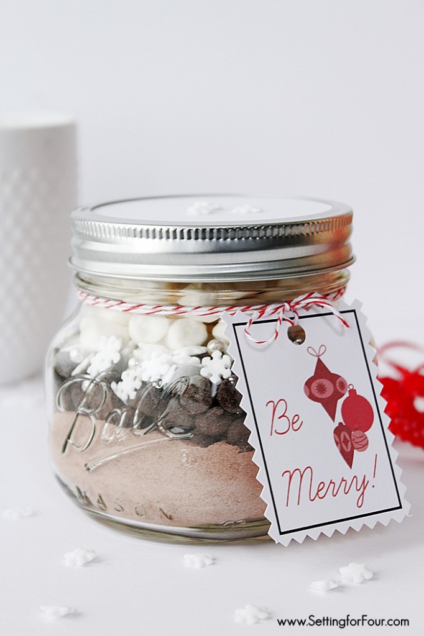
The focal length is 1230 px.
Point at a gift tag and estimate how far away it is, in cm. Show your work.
Pixel: (316, 422)
Endpoints: (287, 323), (344, 531)
Size in pixels = sqrt((344 - 287)^2 + (531 - 323)^2) = 216 px
True size ≈ 6.8 cm
Depth = focal length * true size / size in pixels = 1230 * 6.8 / 216 = 38.7 cm
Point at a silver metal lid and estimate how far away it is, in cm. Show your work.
Pixel: (212, 236)
Endpoints: (73, 240), (349, 235)
Size in pixels = sqrt((349 - 73)^2 + (240 - 235)^2) = 276 px
True size ≈ 8.8 cm
Depth = focal length * true size / size in pixels = 1230 * 8.8 / 276 = 39.2 cm
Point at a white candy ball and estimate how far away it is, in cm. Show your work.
Pixel: (148, 328)
Endpoints: (129, 330), (168, 325)
Size in pixels = sqrt((168 - 129)^2 + (330 - 325)^2) = 39 px
True size ≈ 1.3 cm
Depth = focal length * true size / size in pixels = 1230 * 1.3 / 39 = 41.0 cm
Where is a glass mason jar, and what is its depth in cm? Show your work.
Pixel: (176, 353)
Endpoints: (117, 526), (232, 197)
Size in pixels = sqrt((232 - 117)^2 + (526 - 197)^2) = 349 px
True size ≈ 11.0 cm
Depth = focal length * true size / size in pixels = 1230 * 11.0 / 349 = 38.8 cm
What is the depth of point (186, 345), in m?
0.39
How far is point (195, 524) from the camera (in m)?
0.39
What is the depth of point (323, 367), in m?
0.39
